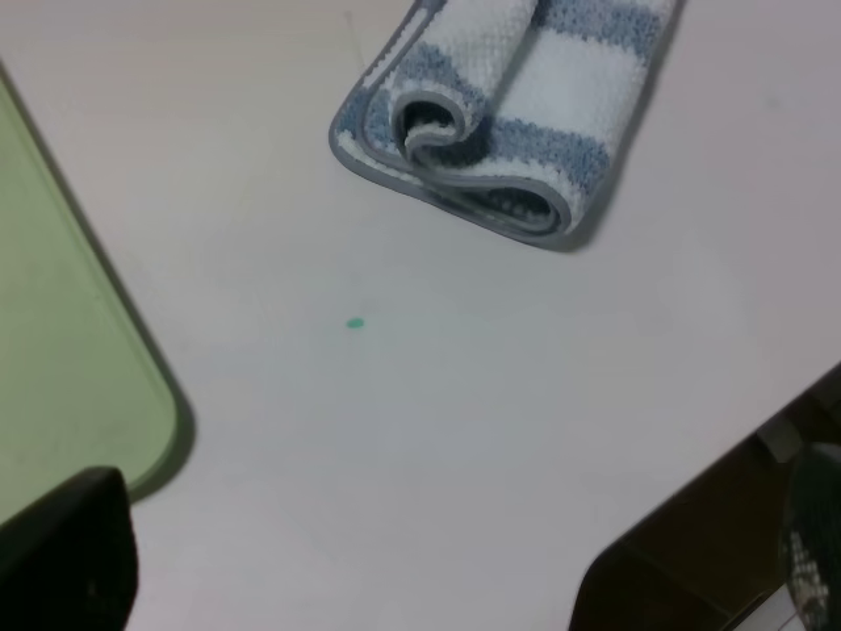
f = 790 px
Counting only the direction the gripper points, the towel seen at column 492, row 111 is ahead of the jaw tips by 37cm.
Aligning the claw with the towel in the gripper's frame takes 4cm right and 1cm up.
